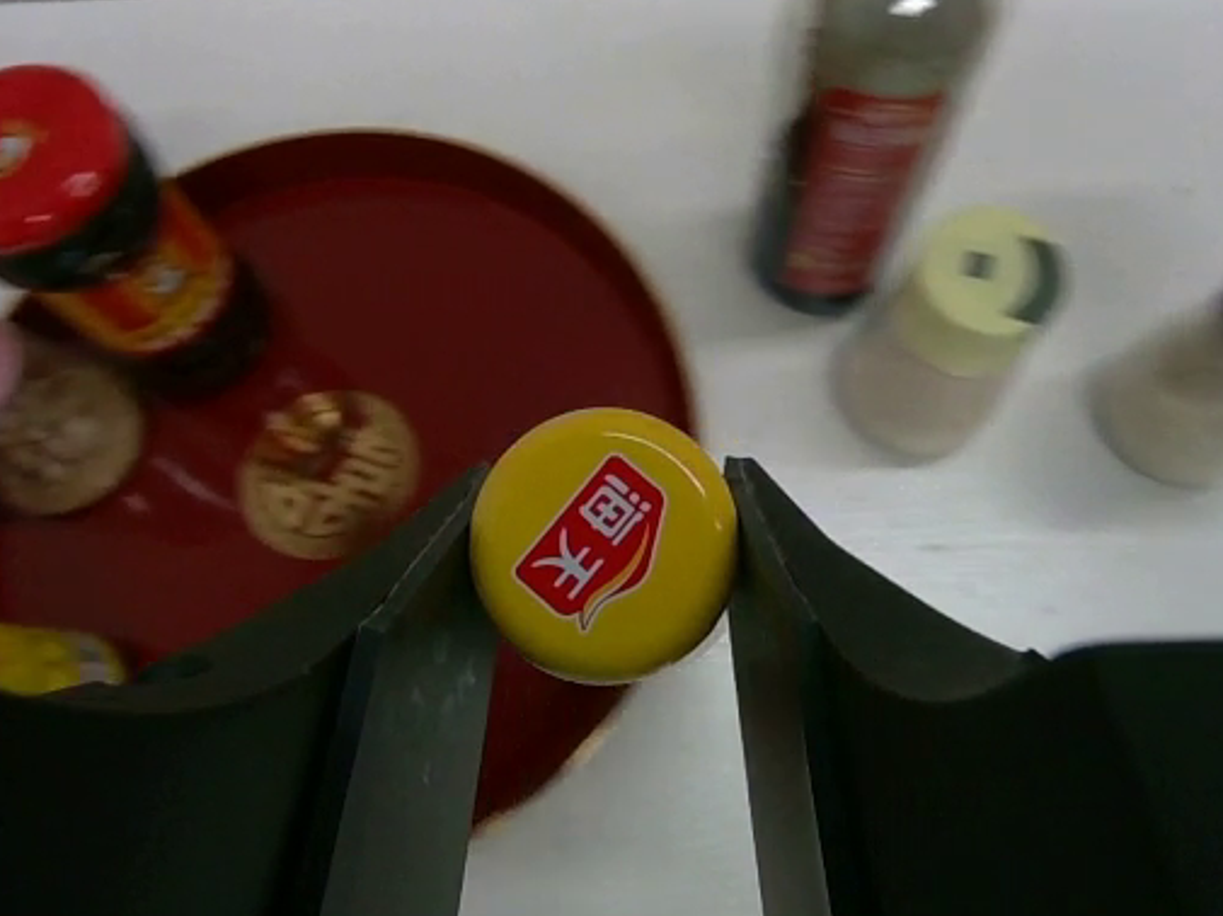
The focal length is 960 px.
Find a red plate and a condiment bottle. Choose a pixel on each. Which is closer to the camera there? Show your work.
Red plate: at (451, 289), depth ≈ 41.7 cm
Condiment bottle: at (25, 170), depth ≈ 28.3 cm
Compare the depths: 28.3 < 41.7
Answer: condiment bottle
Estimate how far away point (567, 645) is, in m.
0.114
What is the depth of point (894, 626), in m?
0.082
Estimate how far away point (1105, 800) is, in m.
0.031
